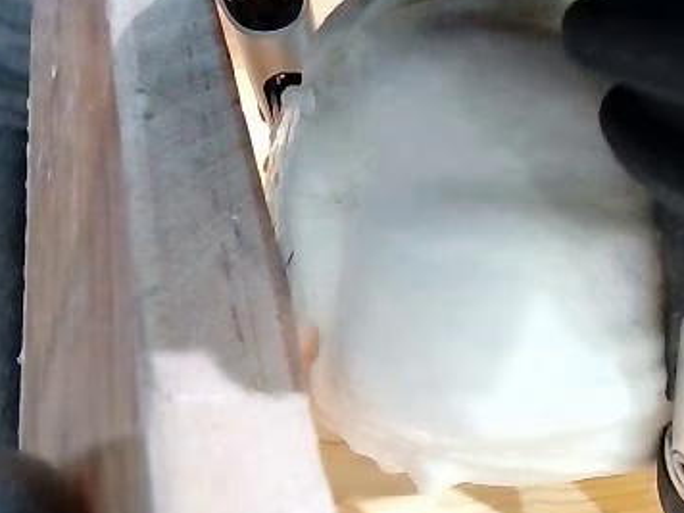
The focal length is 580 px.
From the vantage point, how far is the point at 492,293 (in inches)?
3.10

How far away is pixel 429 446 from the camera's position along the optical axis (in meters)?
0.085

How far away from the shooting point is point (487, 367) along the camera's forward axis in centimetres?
8.0

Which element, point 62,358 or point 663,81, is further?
point 62,358

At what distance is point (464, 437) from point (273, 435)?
3.0 centimetres

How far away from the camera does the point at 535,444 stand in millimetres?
80

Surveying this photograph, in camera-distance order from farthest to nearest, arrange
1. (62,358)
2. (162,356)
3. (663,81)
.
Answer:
(62,358)
(162,356)
(663,81)

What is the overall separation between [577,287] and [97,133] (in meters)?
0.078

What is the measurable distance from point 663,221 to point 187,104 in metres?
0.072

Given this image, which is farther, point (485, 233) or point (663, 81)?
point (485, 233)

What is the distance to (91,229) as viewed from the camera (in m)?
0.096

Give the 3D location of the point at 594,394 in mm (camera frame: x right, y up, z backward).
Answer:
(36, -20, -76)

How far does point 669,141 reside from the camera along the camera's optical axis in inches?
2.17

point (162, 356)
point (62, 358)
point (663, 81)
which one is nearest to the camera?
point (663, 81)

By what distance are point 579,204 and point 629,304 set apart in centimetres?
1.5

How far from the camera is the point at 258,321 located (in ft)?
0.246

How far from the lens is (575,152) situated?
0.236ft

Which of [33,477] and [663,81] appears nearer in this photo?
[663,81]

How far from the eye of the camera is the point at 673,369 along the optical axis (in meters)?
0.072

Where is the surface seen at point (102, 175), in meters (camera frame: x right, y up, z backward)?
(-0.034, 0.012, -0.095)

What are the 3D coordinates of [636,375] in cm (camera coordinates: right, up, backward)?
(4.1, -1.7, -7.5)
